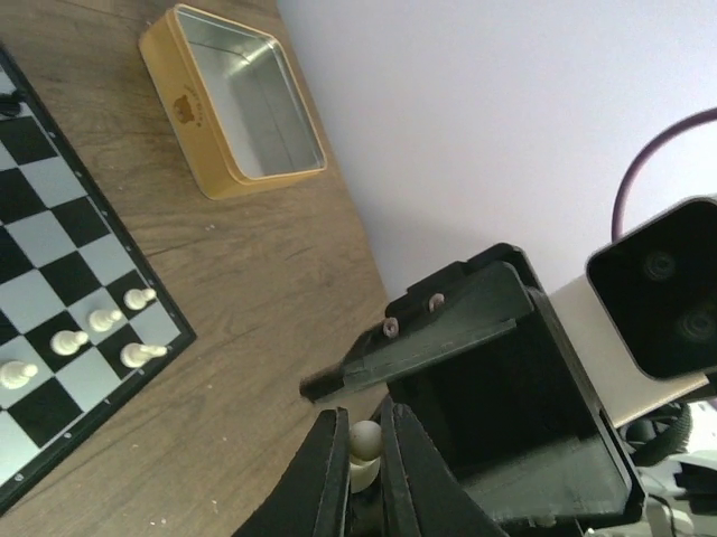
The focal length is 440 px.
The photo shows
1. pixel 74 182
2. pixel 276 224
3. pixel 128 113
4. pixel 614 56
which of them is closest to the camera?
pixel 74 182

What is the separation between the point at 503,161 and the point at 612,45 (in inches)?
8.17

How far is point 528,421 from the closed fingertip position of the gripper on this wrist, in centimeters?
7.7

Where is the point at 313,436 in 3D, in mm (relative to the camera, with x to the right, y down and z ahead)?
(-9, 29, 77)

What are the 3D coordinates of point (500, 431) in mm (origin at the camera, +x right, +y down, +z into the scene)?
(48, 56, 153)

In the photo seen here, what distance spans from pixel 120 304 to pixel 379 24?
0.612m

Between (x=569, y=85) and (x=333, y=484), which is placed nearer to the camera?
(x=333, y=484)

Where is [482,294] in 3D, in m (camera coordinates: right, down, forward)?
(0.037, 0.007, 0.135)

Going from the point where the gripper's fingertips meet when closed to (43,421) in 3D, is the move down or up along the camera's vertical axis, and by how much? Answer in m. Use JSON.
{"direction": "down", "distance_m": 0.057}

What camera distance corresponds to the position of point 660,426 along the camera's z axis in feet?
0.825

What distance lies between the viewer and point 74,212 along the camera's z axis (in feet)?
1.045

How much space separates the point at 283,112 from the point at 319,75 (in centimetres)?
22.6

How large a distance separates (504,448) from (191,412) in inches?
11.92

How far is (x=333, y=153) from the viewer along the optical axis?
744mm

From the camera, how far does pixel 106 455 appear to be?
308mm

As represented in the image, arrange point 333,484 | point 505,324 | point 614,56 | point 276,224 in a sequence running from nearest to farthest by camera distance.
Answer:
point 333,484 → point 505,324 → point 276,224 → point 614,56

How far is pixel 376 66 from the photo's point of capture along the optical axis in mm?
731

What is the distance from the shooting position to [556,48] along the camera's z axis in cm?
62.9

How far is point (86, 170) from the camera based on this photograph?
0.338 metres

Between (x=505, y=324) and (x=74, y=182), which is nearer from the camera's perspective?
(x=505, y=324)

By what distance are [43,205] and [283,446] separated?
1.020 ft

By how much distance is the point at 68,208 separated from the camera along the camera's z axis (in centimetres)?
31.6

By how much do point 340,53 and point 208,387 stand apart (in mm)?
603

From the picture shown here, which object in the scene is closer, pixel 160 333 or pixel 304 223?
pixel 160 333

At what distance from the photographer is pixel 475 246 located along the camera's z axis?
0.747 m

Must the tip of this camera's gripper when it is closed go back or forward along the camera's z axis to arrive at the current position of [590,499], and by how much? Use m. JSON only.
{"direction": "forward", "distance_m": 0.024}

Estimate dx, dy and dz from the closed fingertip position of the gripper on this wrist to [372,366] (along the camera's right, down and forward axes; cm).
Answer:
(0.2, -1.2, 1.3)
